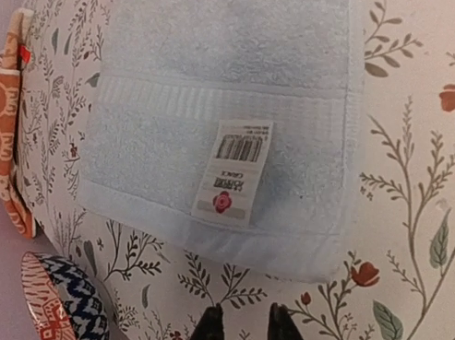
Suppose the image is mirrored so that its top and bottom trade places. Is the patterned bowl at x=67, y=311 then on the left or right side?
Answer: Left
If the patterned bowl at x=67, y=311 were pushed a little toward the left edge of the frame, would it get farther from the centre?
Answer: Yes
